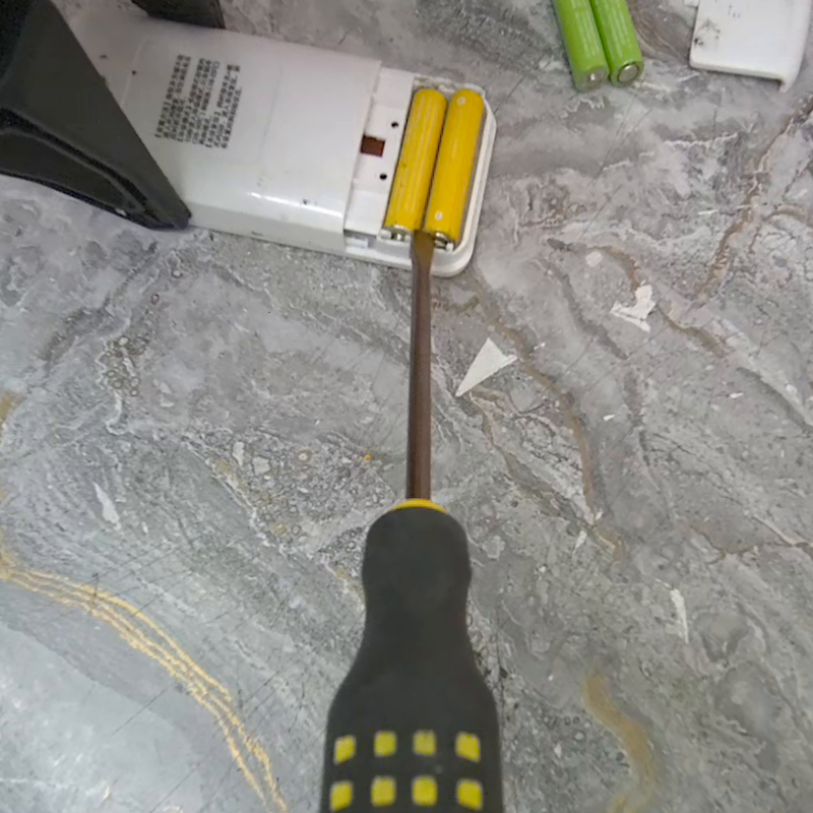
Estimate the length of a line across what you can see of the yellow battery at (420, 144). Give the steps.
True span ≈ 4.1 cm
Edge pixels: (401, 232), (433, 88)
Span in the image = √((433 - 401)² + (232 - 88)²) = 148 px
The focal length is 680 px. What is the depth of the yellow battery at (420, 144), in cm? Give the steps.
Depth = focal length · true span / span in the image = 680 · 4.1 / 148 = 18.8 cm
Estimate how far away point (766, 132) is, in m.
0.21
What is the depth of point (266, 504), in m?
0.19
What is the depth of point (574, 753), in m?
0.18
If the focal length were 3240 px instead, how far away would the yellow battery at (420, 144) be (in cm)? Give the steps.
Depth = focal length · true span / span in the image = 3240 · 4.1 / 148 = 89.8 cm
